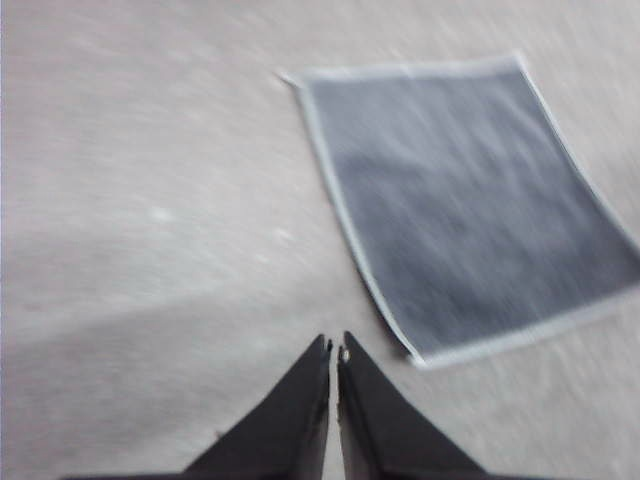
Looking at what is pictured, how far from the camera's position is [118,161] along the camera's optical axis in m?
0.30

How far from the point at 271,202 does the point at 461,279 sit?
0.14 metres

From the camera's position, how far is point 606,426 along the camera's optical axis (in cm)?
30.6

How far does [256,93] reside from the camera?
1.165 feet

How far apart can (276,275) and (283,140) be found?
0.359 ft

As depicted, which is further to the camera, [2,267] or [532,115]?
[532,115]

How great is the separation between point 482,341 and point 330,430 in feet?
0.39

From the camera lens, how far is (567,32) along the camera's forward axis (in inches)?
19.90

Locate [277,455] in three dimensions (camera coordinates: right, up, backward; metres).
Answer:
(-0.009, -0.034, -0.072)

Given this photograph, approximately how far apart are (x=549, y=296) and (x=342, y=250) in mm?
159

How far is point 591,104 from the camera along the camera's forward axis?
458mm

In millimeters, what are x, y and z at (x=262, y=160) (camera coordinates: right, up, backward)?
(-51, 57, -329)

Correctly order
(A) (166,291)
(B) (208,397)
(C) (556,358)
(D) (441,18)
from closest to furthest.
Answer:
1. (B) (208,397)
2. (A) (166,291)
3. (C) (556,358)
4. (D) (441,18)

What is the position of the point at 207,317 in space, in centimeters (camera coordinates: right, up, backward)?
(-7.5, -4.7, -27.1)

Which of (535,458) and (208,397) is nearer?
(208,397)

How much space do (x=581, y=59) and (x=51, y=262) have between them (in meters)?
0.53

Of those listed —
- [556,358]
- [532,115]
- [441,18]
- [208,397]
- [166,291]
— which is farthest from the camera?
[441,18]

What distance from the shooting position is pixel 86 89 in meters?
0.32

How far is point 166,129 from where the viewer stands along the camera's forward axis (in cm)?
32.1

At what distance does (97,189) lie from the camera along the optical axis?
28.9 cm

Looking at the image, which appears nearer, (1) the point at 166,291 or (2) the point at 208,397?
(2) the point at 208,397

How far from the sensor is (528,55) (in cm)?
46.7

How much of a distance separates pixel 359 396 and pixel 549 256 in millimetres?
309
